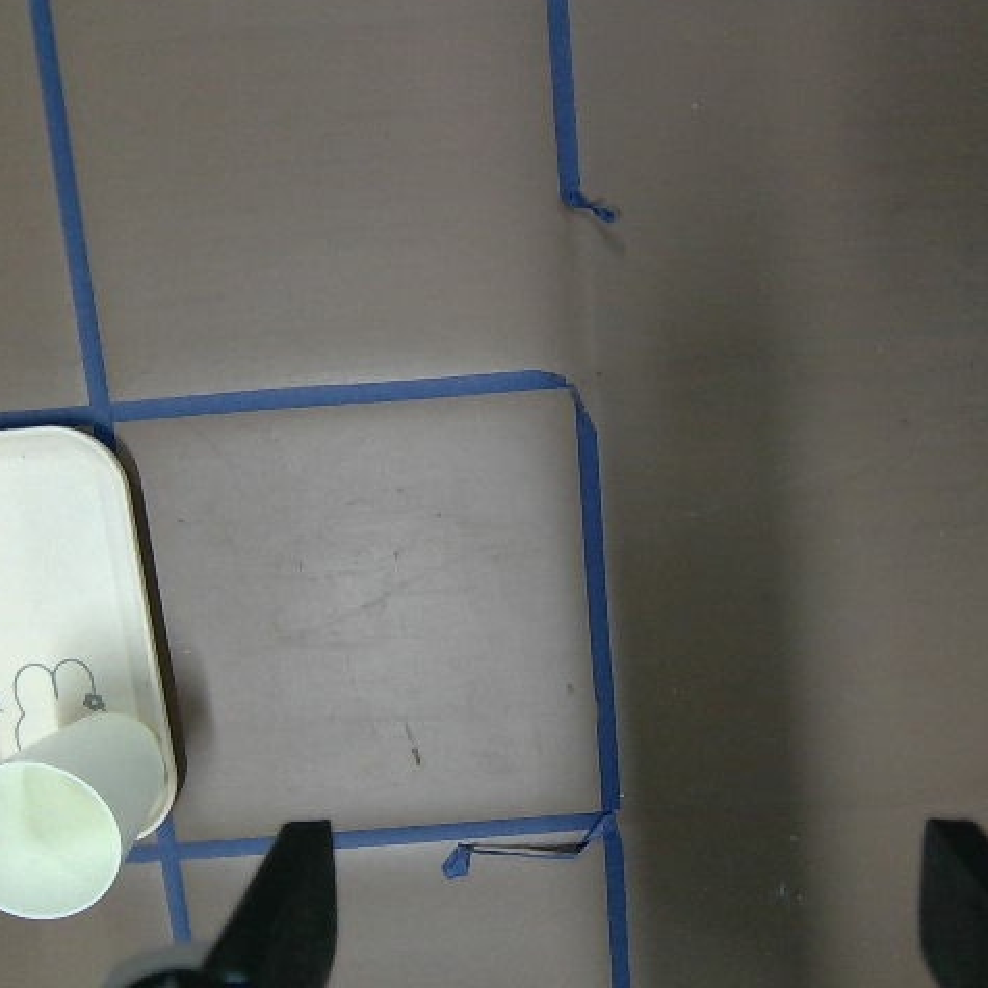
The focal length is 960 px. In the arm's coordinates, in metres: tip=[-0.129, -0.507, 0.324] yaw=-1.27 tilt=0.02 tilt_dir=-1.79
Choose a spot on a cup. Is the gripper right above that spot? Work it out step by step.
Cup: pixel (46, 822)
Spot straight below the gripper: (579, 524)
Offset right in the picture: about -0.271 m
Offset up in the picture: about -0.142 m
Picture right, in the arm's axes = (cos(yaw), sin(yaw)) = (cos(-1.27), sin(-1.27)) = (0.296, -0.955)
Picture up, in the arm's axes = (-sin(yaw), cos(yaw)) = (0.955, 0.296)
Move = offset right * picture right + offset up * picture up = -0.271 * (0.296, -0.955) + (-0.142) * (0.955, 0.296) = (-0.216, 0.217) m
New position = tip + move = (-0.129, -0.507) + (-0.216, 0.217) = (-0.345, -0.290) m
Length of the move = sqrt((-0.216)^2 + 0.217^2) = 0.306 m
Lined up (within 0.02 m)? 0.306 >= 0.02, so no
